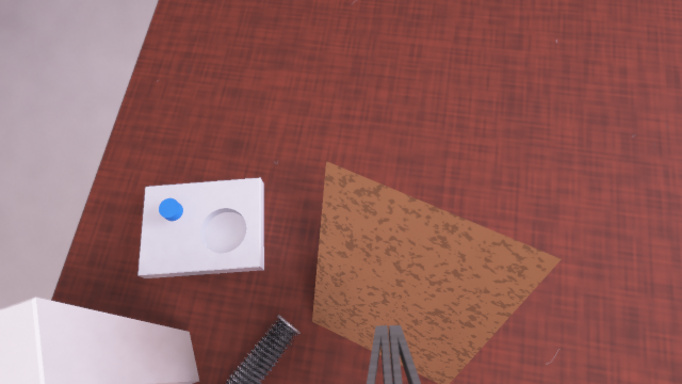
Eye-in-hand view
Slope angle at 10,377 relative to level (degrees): 0
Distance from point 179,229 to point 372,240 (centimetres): 15
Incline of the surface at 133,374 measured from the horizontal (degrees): 90
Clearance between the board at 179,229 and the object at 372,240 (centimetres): 4
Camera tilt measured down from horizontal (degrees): 70
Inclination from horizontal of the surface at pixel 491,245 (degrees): 72
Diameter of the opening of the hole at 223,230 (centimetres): 3
